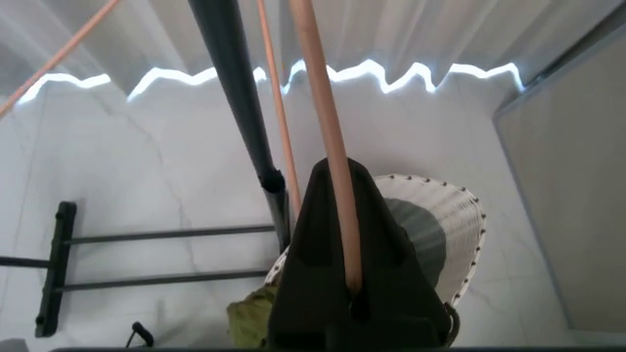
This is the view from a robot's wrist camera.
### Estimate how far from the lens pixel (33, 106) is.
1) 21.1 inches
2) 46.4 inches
2)

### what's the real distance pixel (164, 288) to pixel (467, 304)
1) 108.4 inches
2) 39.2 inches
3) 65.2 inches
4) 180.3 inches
2)

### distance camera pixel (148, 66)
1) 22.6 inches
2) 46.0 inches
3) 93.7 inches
2)

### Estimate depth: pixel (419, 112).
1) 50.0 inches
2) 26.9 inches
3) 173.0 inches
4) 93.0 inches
1)

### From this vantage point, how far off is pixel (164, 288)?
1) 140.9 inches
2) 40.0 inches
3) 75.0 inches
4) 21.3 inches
2)

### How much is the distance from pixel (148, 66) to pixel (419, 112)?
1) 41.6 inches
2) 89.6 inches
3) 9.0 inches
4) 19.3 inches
1)

